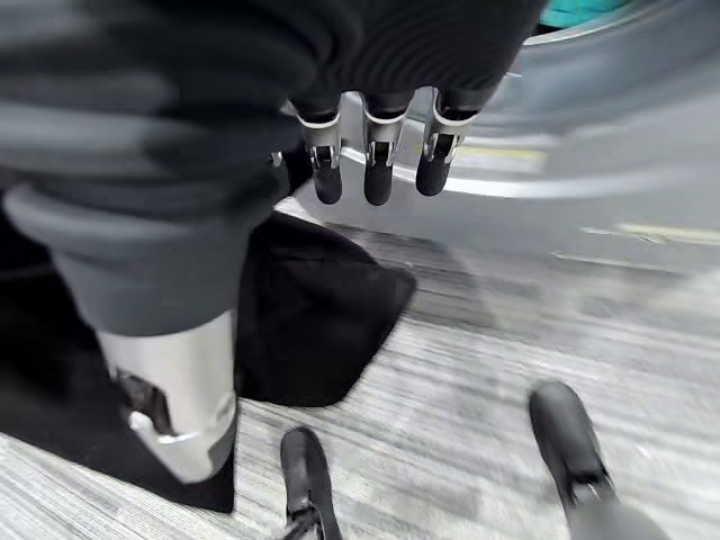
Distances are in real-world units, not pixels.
Point (620, 140) and point (100, 312) are 12 in apart.
Subtracting the depth of point (134, 141) from that of point (635, 42) gives 6 in.
The distance between the lens and point (100, 312) is 3 in.
